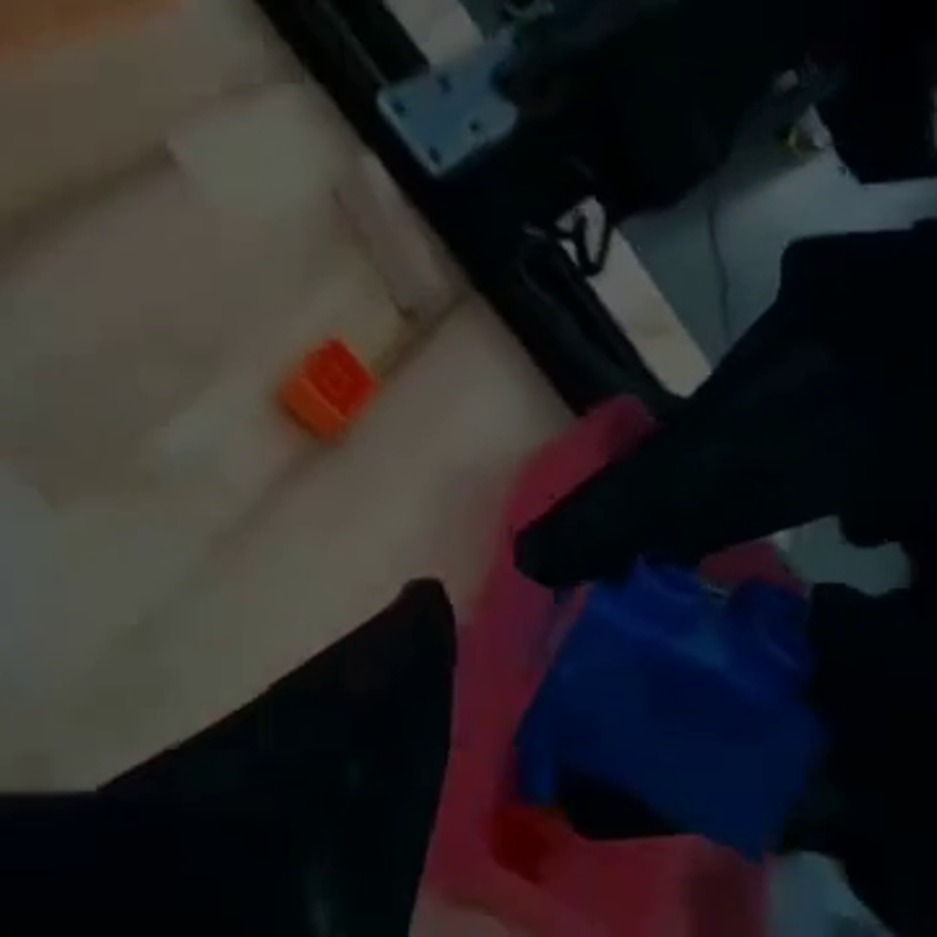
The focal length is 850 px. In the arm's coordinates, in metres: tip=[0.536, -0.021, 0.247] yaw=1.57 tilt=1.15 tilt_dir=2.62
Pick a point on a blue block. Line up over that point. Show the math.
Blue block: at (672, 717)
Going straight down, the gripper lands at: (638, 623)
Offset right in the picture ≈ 0.003 m
Offset up in the picture ≈ -0.012 m
Picture right, in the arm's axes = (cos(yaw), sin(yaw)) = (cos(1.57), sin(1.57)) = (0.001, 1.000)
Picture up, in the arm's axes = (-sin(yaw), cos(yaw)) = (-1.000, 0.001)
Move = offset right * picture right + offset up * picture up = 0.003 * (0.001, 1.000) + (-0.012) * (-1.000, 0.001) = (0.012, 0.003) m
Goal = tip + move = (0.536, -0.021) + (0.012, 0.003) = (0.548, -0.018) m
Distance to move = sqrt(0.012^2 + 0.003^2) = 0.012 m
Lined up before moving (within 0.02 m)? 0.012 < 0.02, so yes
